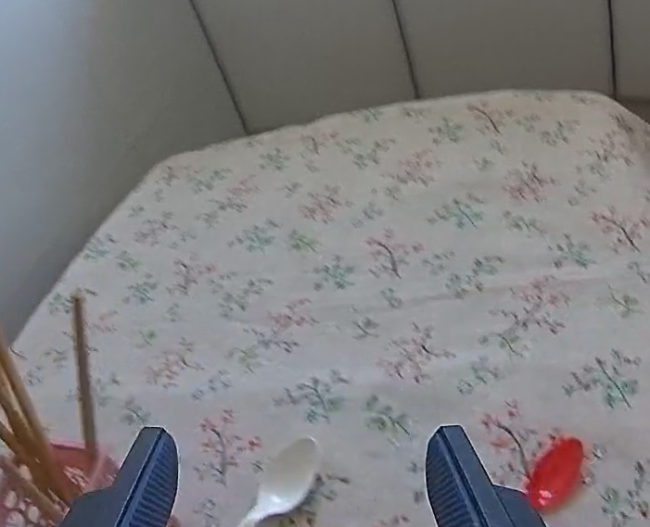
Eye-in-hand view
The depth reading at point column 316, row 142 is 65 cm.
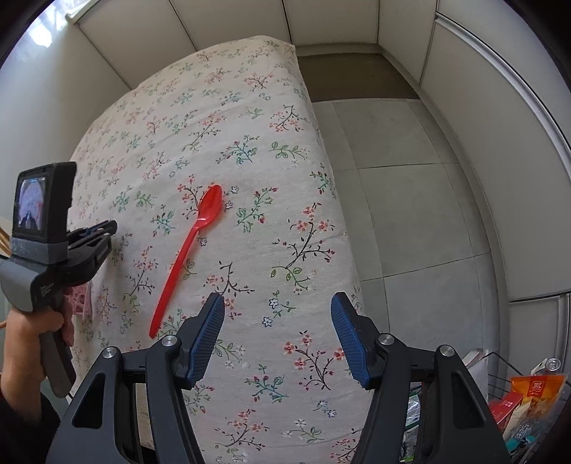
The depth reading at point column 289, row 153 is 23 cm.
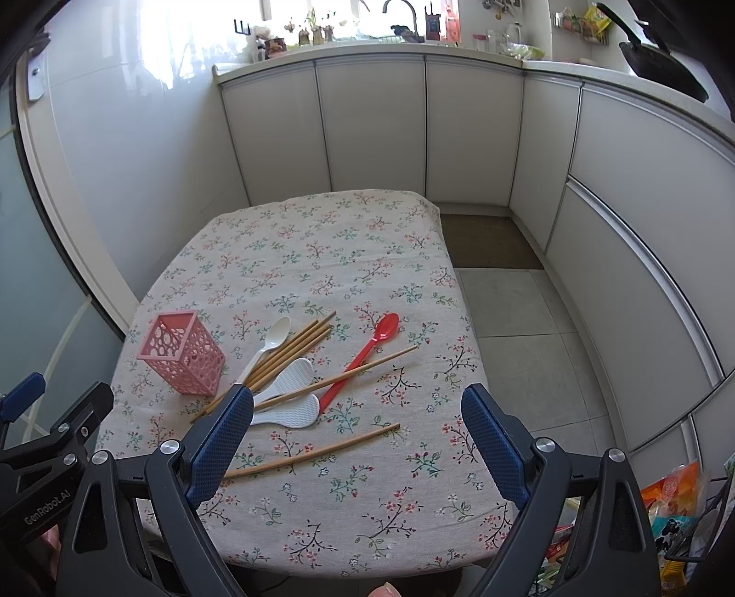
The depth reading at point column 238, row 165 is 106 cm.
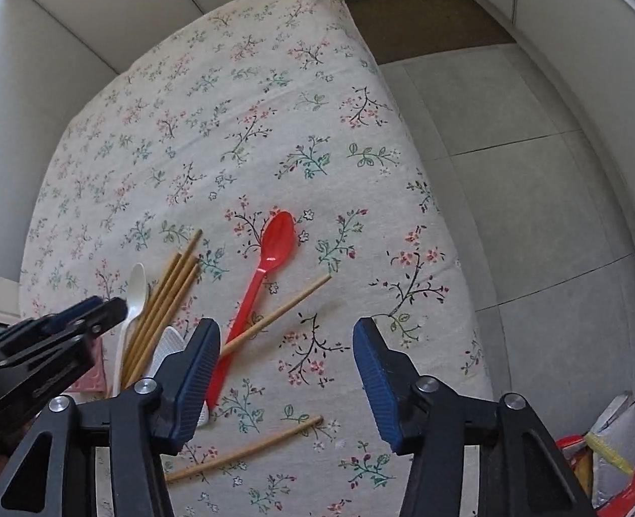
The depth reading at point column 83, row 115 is 45 cm.
